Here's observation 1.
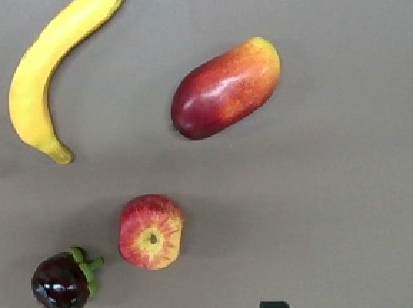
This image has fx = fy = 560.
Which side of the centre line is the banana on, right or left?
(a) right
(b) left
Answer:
b
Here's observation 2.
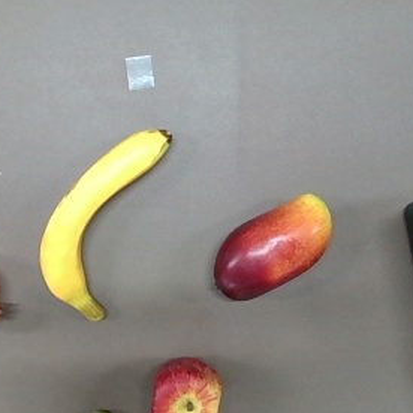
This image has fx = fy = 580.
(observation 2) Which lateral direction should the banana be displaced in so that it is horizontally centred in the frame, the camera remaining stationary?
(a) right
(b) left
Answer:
a
